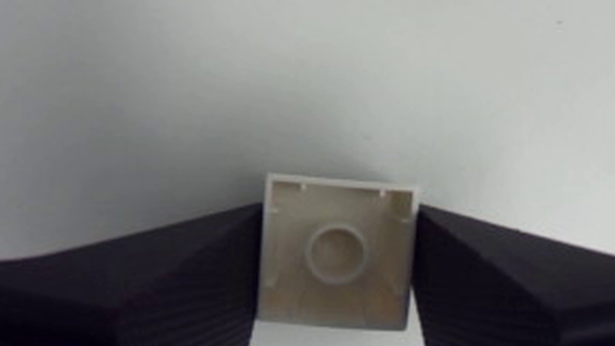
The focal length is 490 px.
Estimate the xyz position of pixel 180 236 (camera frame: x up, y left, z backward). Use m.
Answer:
(-0.010, 0.020, -0.073)

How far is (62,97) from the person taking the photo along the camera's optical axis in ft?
0.414

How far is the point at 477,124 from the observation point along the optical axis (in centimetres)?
12.1

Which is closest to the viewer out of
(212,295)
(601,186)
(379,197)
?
(212,295)

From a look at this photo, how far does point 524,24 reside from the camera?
0.395 feet

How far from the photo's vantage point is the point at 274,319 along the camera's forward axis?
0.098 metres

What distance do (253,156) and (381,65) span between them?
41mm

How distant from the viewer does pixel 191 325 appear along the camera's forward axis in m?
0.063

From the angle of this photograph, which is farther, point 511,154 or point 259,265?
point 511,154

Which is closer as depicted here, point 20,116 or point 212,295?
point 212,295

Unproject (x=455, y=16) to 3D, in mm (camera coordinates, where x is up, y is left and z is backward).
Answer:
(42, -40, -121)

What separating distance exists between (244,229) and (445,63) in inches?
2.77

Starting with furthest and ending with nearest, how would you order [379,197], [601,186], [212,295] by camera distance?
[601,186]
[379,197]
[212,295]

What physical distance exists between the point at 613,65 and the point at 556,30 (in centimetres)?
2.1

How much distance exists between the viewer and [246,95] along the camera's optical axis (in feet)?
0.406

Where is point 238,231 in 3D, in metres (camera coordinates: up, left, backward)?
(-0.010, 0.012, -0.083)

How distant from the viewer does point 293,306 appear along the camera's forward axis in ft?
0.319

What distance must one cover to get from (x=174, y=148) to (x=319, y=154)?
38 mm

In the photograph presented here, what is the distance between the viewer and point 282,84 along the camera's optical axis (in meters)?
0.123

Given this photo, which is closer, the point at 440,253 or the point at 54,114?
the point at 440,253

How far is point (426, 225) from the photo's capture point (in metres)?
0.088

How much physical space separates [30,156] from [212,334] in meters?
0.090
